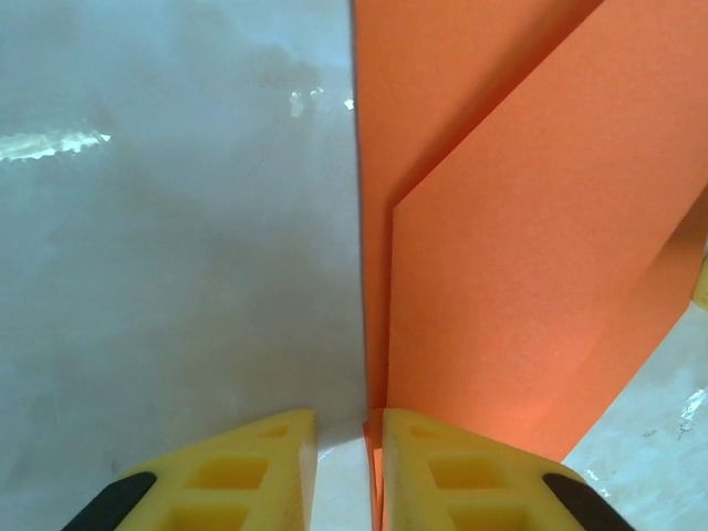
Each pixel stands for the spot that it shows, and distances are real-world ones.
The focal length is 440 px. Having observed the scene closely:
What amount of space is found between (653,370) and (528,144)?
83 mm

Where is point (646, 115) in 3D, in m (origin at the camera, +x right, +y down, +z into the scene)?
(0.065, -0.034, 0.094)

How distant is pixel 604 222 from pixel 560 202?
0.015 meters

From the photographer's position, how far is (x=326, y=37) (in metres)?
0.068

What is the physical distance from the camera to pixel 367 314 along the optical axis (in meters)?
0.088

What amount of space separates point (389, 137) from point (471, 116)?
17 millimetres

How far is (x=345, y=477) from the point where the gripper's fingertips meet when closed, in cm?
1.7

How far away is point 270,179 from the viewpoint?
73mm

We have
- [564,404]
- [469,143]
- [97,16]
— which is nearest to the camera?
[97,16]

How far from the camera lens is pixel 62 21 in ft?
0.190

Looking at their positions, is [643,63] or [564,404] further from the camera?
[564,404]

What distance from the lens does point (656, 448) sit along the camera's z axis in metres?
0.138

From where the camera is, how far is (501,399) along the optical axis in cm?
10.8

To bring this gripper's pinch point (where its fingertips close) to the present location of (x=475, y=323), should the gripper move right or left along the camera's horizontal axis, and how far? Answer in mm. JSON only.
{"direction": "right", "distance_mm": 28}

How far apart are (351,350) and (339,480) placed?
0.114 feet

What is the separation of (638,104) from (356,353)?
81 millimetres

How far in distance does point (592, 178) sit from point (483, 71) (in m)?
0.037

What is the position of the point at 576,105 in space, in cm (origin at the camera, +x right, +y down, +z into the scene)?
(4.7, -3.3, 8.8)

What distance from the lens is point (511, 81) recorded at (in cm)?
8.1

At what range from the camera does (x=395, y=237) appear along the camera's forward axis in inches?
3.34

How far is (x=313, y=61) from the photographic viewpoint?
0.227 feet

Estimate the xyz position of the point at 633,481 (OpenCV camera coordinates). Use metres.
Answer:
(0.093, 0.069, 0.140)

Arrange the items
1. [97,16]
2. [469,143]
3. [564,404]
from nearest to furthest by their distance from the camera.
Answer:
1. [97,16]
2. [469,143]
3. [564,404]

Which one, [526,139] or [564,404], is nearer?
[526,139]

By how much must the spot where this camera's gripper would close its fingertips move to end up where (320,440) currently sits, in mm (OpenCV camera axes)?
(-7, 4, 2)

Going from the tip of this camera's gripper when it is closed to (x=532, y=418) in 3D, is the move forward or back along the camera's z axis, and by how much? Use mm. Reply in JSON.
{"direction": "forward", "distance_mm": 21}

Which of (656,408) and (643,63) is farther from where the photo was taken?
(656,408)
